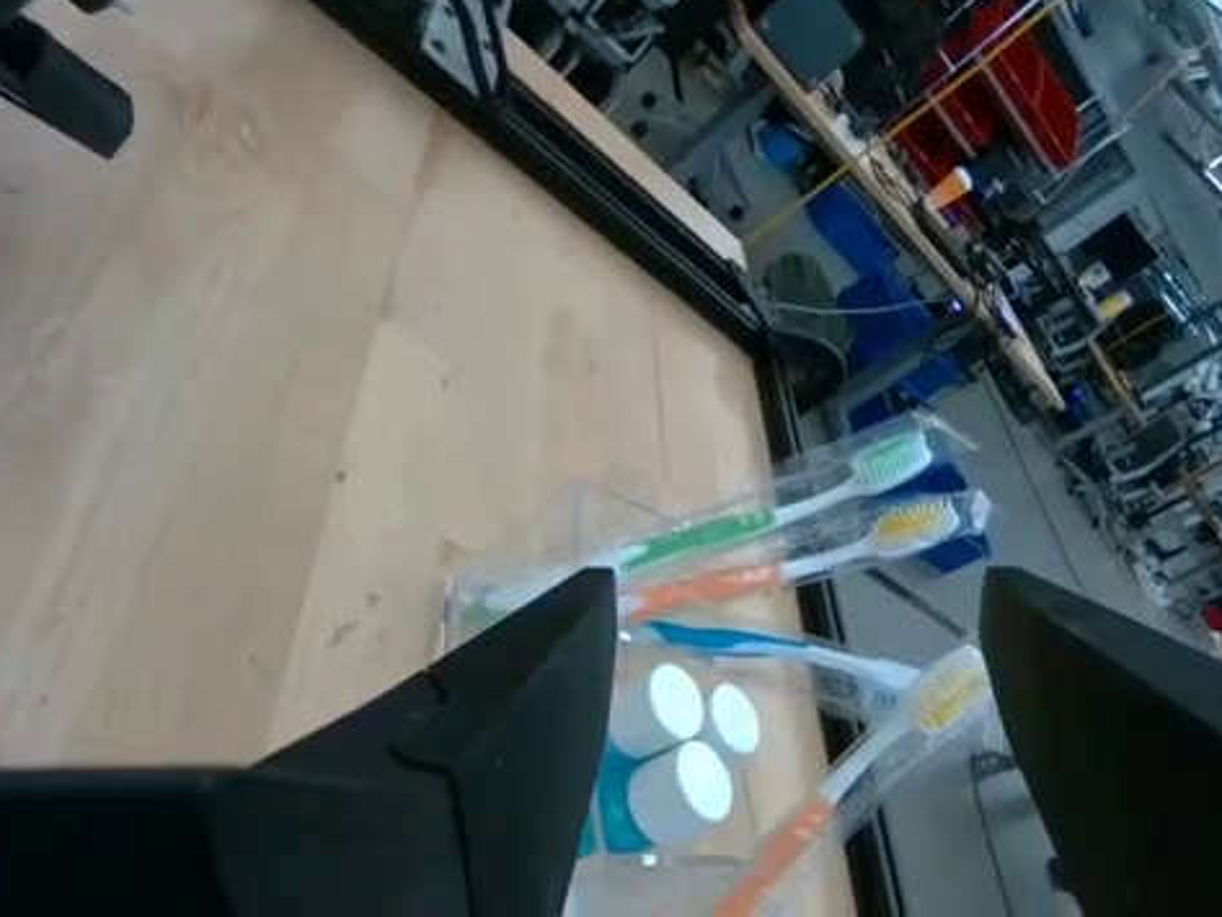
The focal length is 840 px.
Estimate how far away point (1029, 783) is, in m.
0.093
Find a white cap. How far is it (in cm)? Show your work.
Pixel: (732, 714)
Opposite edges: (735, 685), (735, 755)
Size in pixels = 755 - 685 = 70 px
True size ~ 2.1 cm
Distance = focal length * true size / size in pixels = 840 * 2.1 / 70 = 25.2 cm
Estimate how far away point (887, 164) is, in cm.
247.5
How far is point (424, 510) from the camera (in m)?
0.337
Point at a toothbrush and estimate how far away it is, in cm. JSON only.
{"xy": [946, 696], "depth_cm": 24.4}
